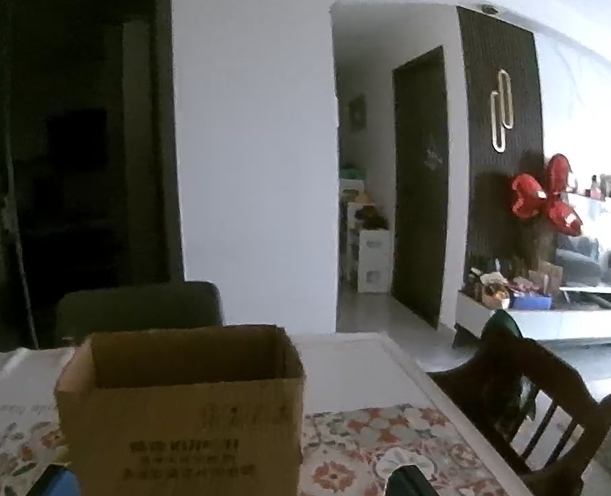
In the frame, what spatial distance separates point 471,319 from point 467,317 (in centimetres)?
6.2

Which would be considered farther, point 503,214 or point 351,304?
point 351,304

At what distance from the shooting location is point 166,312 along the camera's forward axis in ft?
2.711

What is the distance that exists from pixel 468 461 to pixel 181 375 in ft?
1.227

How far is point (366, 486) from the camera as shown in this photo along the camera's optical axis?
0.401m

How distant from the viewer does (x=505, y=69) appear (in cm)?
239.7

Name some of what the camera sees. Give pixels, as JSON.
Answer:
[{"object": "wooden chair", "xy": [537, 411]}]

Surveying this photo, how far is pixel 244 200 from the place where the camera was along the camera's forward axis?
152.8cm

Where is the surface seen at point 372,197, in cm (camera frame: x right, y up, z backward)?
(67.5, 52.3, -416.1)

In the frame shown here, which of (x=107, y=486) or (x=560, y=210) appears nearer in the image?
(x=107, y=486)

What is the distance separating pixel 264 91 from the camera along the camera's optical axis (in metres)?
1.482

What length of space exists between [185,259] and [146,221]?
27.4 centimetres

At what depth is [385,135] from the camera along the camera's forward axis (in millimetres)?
3781

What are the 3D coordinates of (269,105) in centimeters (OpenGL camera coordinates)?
(-11.6, 53.7, -149.5)

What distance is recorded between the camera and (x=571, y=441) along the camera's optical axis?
19.51 inches

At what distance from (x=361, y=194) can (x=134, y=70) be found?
3004mm

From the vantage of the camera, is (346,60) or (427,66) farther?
(346,60)

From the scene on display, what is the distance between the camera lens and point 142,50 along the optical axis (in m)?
1.506
